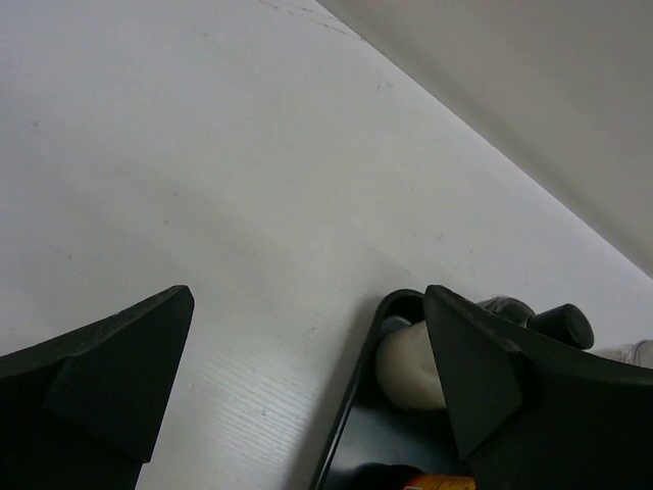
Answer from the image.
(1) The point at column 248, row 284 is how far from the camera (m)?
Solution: Approx. 0.288 m
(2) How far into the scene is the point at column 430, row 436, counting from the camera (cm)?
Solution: Approx. 30.6 cm
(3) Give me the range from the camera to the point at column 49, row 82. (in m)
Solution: Approx. 0.280 m
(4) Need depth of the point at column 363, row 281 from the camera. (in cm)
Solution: Approx. 33.8 cm
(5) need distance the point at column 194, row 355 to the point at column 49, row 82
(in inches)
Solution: Approx. 8.6 in
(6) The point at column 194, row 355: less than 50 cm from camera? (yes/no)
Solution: Yes
